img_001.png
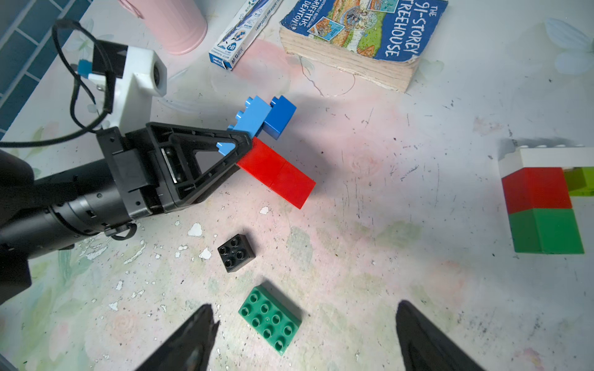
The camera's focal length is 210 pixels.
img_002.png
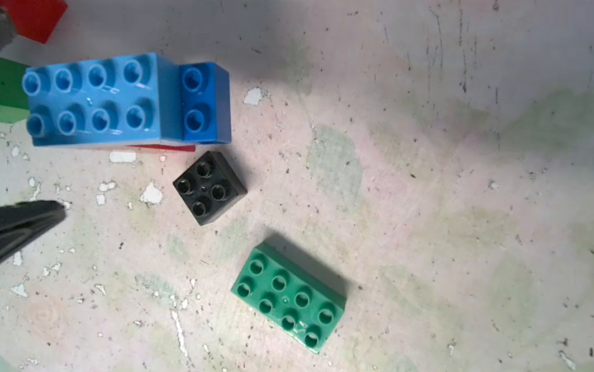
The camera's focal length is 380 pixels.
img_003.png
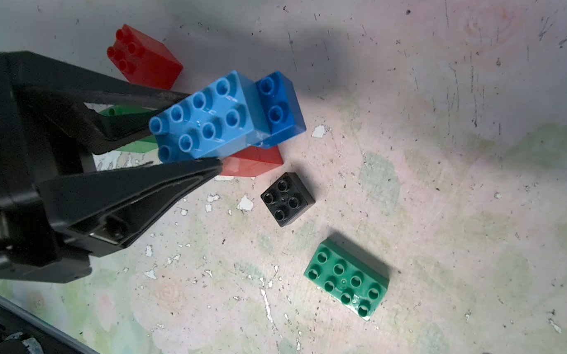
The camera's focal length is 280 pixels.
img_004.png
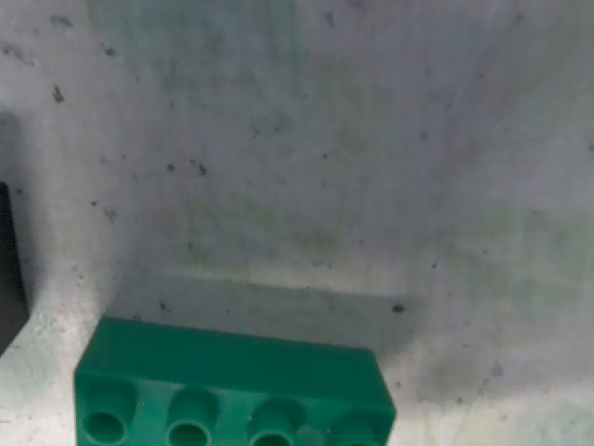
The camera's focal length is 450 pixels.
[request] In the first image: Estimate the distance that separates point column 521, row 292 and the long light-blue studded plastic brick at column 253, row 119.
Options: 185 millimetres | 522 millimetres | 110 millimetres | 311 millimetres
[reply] 311 millimetres
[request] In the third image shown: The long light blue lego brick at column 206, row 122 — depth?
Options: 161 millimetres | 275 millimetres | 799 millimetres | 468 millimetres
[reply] 161 millimetres
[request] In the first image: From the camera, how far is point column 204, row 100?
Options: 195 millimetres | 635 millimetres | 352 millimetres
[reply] 352 millimetres
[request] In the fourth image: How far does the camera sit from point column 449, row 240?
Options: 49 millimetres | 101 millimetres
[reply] 101 millimetres
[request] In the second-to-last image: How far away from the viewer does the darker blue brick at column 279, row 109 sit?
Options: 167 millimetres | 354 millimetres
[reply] 167 millimetres
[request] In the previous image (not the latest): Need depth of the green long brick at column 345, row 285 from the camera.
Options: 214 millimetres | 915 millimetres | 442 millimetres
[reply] 214 millimetres
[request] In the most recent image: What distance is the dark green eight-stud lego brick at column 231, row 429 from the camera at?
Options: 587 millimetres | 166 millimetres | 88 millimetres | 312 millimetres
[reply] 88 millimetres
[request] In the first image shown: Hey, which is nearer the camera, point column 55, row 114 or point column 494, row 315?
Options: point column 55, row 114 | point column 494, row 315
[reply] point column 494, row 315
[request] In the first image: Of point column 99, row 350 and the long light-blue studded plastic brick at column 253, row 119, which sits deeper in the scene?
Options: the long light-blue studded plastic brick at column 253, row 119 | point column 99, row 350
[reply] point column 99, row 350
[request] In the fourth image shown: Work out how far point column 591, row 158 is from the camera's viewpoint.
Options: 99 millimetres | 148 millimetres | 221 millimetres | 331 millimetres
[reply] 99 millimetres
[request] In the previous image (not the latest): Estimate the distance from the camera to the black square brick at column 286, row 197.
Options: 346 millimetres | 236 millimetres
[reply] 236 millimetres
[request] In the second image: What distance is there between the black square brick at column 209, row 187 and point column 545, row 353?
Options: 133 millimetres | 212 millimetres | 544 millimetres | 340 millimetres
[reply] 212 millimetres
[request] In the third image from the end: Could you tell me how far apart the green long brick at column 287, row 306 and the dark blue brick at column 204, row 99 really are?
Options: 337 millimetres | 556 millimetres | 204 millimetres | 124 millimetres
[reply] 124 millimetres
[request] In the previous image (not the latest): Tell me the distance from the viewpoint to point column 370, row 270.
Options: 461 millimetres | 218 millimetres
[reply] 218 millimetres
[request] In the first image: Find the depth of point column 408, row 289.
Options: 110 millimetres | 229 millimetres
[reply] 229 millimetres
